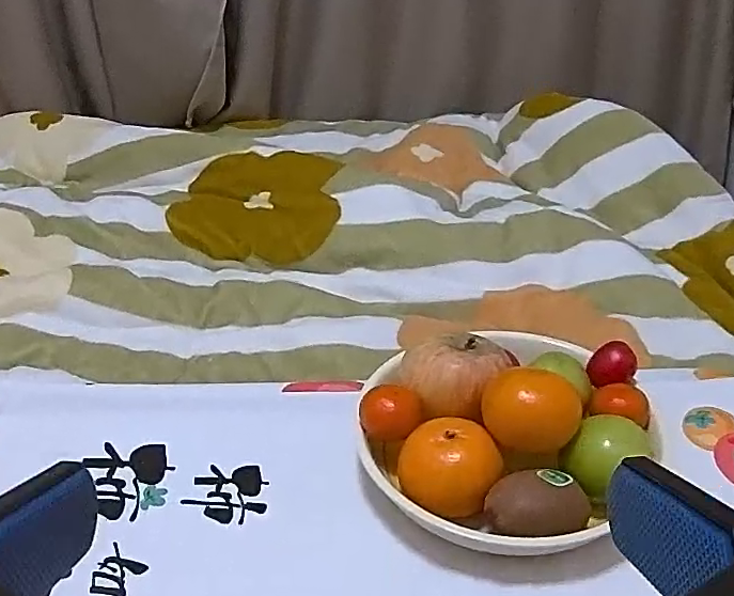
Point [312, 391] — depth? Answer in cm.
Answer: Approximately 56.8 cm.
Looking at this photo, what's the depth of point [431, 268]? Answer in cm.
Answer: Approximately 101.3 cm.
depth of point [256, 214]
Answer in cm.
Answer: Approximately 111.9 cm.
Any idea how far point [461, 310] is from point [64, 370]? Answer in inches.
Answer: Approximately 18.7 in.
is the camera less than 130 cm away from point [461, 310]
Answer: Yes.
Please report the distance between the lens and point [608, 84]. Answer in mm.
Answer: Approximately 1551 mm.
